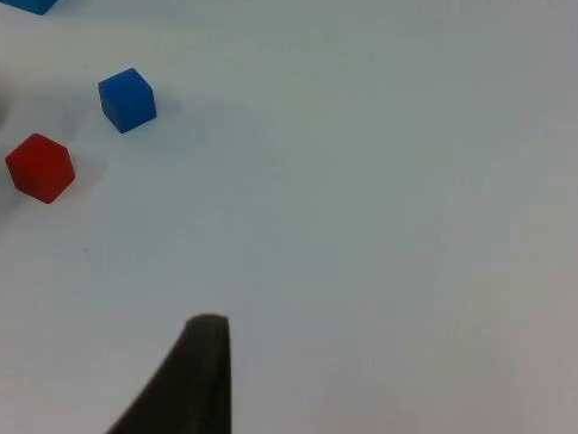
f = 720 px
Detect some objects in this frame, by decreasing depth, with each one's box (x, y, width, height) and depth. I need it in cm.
- small blue cube: [98, 68, 58, 66]; 50.4 cm
- red cube: [6, 134, 69, 70]; 46.3 cm

